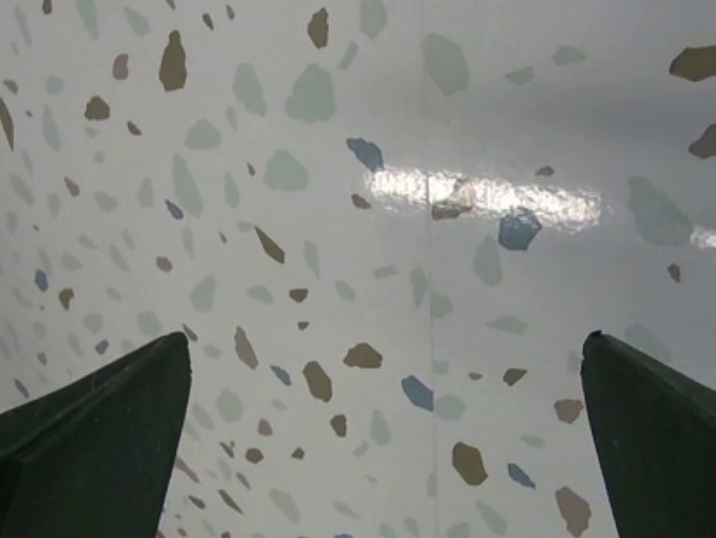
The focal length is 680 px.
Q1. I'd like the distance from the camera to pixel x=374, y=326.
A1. ~25.4 cm

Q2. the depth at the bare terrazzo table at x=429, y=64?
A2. ~20.1 cm

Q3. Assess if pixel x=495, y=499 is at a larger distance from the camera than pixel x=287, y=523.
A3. no

